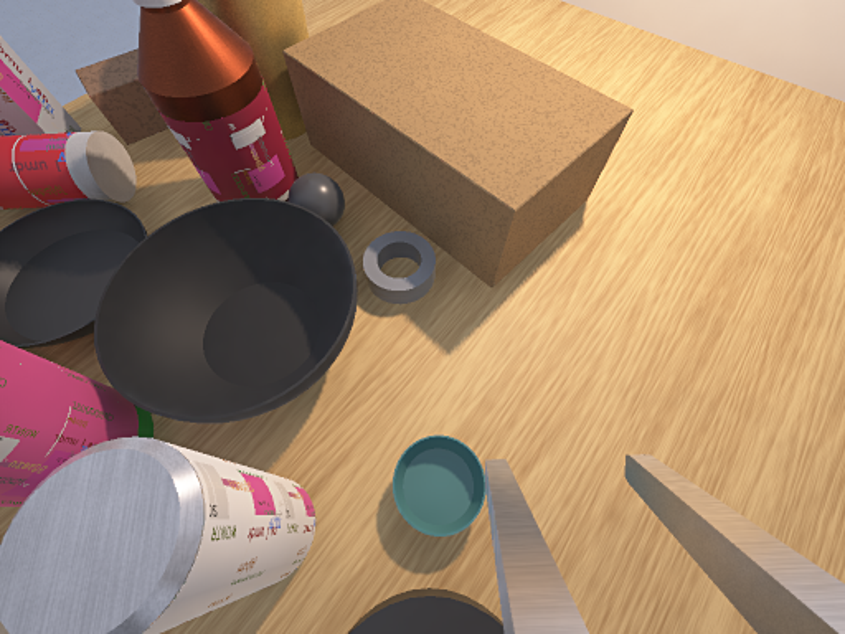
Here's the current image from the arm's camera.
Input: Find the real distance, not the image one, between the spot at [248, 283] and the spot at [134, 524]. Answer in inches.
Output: 8
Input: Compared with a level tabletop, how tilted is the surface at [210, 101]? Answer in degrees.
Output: 89
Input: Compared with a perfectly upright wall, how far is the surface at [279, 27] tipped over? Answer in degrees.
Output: 2
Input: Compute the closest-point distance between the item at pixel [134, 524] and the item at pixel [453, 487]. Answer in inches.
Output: 2
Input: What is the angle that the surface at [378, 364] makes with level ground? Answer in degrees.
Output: 0
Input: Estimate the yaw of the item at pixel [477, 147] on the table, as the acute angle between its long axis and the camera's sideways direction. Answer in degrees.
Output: 45
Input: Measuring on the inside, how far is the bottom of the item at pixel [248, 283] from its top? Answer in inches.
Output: 2
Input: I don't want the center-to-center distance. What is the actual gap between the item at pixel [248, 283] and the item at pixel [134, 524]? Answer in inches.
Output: 1
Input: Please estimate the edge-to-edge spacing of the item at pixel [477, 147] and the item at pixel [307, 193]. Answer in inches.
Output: 1
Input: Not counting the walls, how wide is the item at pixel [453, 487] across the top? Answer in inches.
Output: 2
